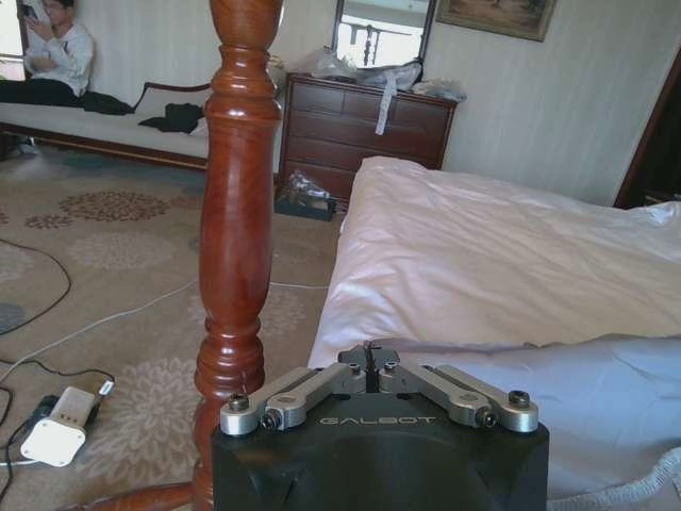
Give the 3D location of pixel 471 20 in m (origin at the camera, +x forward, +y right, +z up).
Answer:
(3.066, 0.953, 1.767)

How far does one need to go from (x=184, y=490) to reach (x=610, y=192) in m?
3.844

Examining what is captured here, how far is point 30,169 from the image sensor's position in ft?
9.479

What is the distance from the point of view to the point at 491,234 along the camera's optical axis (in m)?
0.902

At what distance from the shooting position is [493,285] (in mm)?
617

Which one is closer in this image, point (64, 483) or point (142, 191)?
point (64, 483)

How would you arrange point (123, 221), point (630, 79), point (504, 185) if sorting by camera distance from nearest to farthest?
point (504, 185), point (123, 221), point (630, 79)

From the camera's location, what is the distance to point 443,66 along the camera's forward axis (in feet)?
10.515

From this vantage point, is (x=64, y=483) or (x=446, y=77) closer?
(x=64, y=483)

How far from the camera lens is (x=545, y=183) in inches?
137.61

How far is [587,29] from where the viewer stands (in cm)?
305.6

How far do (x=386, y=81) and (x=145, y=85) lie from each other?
6.463 ft

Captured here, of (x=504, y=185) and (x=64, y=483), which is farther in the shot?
(x=504, y=185)

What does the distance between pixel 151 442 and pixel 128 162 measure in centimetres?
300.5

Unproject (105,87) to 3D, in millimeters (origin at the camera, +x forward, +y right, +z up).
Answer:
(3395, -1933, 1411)

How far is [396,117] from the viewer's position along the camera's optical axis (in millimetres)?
2895

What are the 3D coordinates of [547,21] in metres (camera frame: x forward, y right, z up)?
(3.046, 1.501, 1.749)

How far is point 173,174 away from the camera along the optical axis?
130.80 inches

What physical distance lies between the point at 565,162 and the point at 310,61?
2195mm

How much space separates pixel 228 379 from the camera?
0.600m

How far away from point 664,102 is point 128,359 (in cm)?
386.9

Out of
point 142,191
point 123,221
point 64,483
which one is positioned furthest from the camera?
point 142,191

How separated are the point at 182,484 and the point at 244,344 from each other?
0.379 meters
